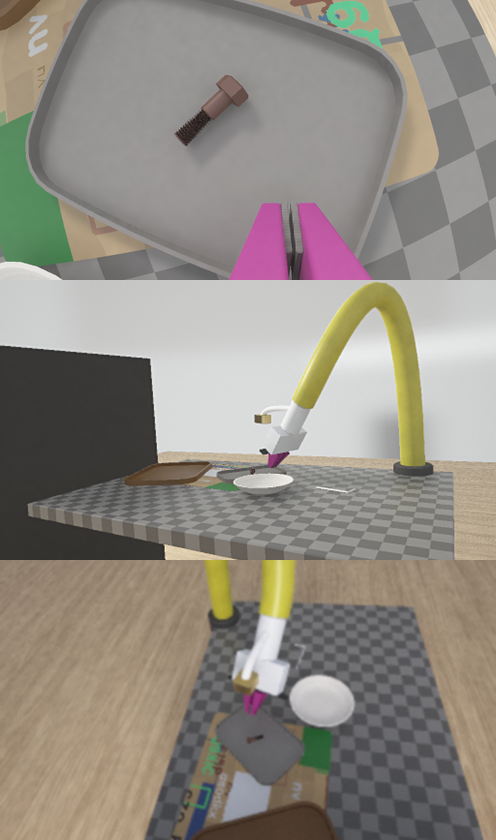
Guess how far the bolt at (213, 108) is from the lens.
[1] 0.5 inches [2] 4.9 inches [3] 2.3 inches [4] 1.1 inches
Answer: 2
camera distance: the spot at pixel (39, 15) less than the spot at pixel (228, 198)?
[1] Yes [2] No
Answer: 2
does the camera sit more than 10 inches from the spot at pixel (175, 233)
[1] No [2] Yes
Answer: 1
